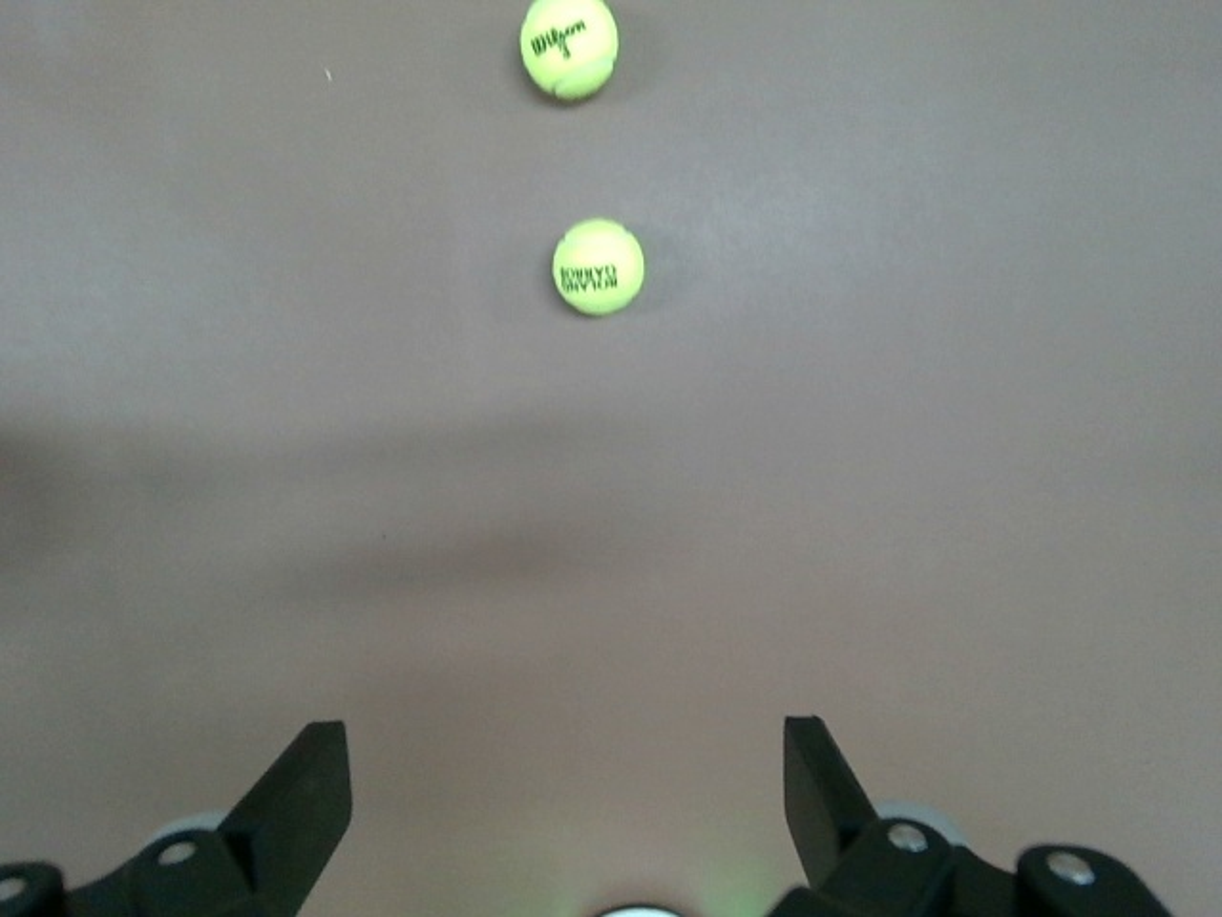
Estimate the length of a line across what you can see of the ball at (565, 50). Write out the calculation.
Real span ≈ 6.7 cm
Endpoints: (522, 50), (617, 50)
Span in the image = 617 - 522 = 95 px
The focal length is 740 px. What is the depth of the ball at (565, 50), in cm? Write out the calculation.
Depth = focal length · real span / span in the image = 740 · 6.7 / 95 = 52.2 cm
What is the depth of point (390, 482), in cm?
62.0
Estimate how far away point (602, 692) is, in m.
0.657
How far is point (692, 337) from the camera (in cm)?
59.7
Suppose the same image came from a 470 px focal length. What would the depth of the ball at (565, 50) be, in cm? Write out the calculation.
Depth = focal length · real span / span in the image = 470 · 6.7 / 95 = 33.1 cm
